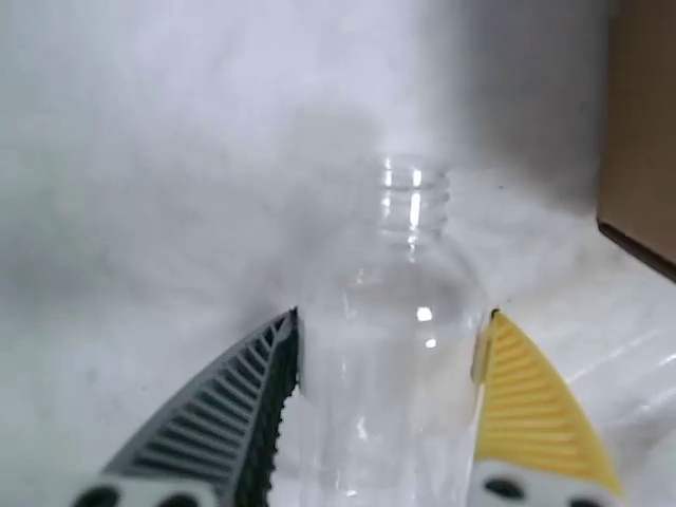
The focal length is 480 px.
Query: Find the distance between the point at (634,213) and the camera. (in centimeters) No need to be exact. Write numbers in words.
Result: Ten centimetres
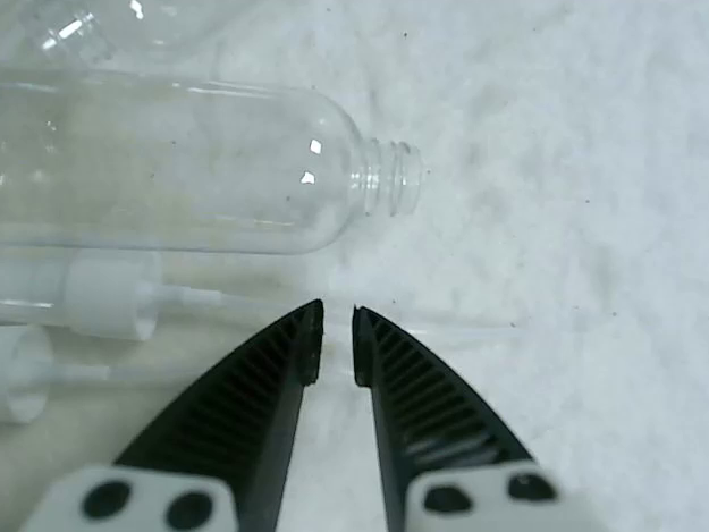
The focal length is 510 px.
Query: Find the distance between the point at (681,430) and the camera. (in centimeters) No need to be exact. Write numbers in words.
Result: Sixteen centimetres
